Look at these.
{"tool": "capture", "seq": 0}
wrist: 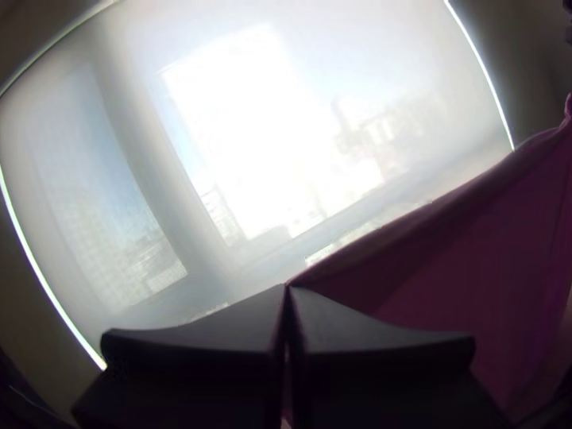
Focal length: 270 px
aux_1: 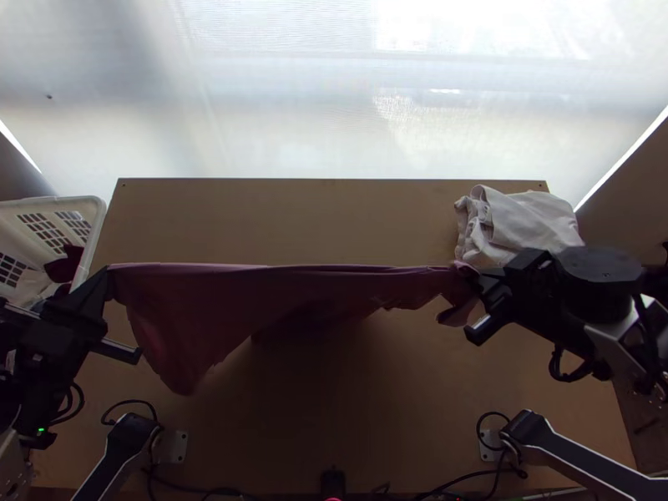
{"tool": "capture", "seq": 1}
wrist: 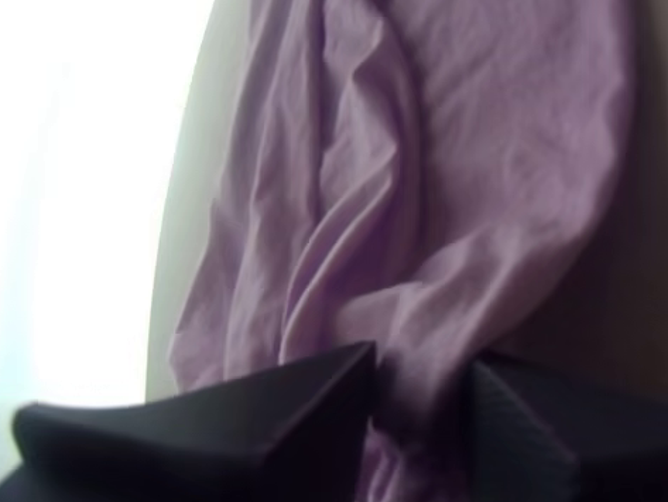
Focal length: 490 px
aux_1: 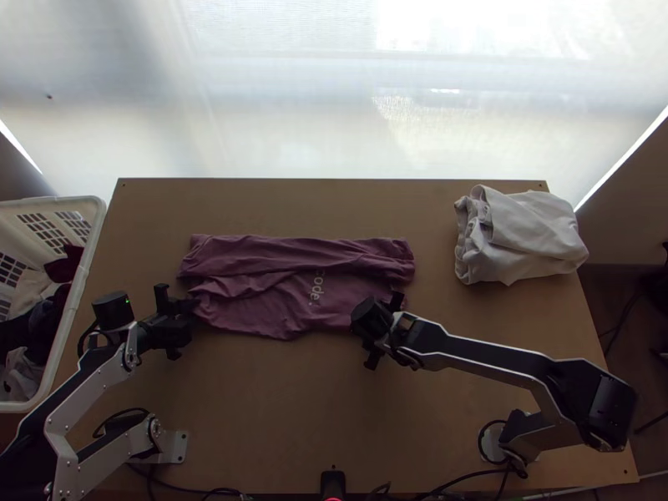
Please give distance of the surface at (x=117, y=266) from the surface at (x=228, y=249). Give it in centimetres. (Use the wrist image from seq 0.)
The distance of the surface at (x=117, y=266) from the surface at (x=228, y=249) is about 36.0 centimetres.
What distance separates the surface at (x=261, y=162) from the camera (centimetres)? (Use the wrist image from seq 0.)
The surface at (x=261, y=162) has a depth from the camera of 77.4 centimetres.
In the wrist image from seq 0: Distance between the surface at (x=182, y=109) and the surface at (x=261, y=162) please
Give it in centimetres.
The straight-line distance between the surface at (x=182, y=109) and the surface at (x=261, y=162) is 28.5 centimetres.
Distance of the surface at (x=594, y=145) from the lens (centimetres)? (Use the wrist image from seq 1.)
The distance from the camera to the surface at (x=594, y=145) comes out to 10.7 centimetres.
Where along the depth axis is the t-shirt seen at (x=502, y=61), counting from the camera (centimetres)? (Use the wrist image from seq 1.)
The camera sees the t-shirt seen at (x=502, y=61) at a depth of 13.8 centimetres.
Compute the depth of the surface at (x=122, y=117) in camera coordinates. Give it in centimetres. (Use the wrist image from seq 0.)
Looking through the camera, the surface at (x=122, y=117) is about 68.5 centimetres away.
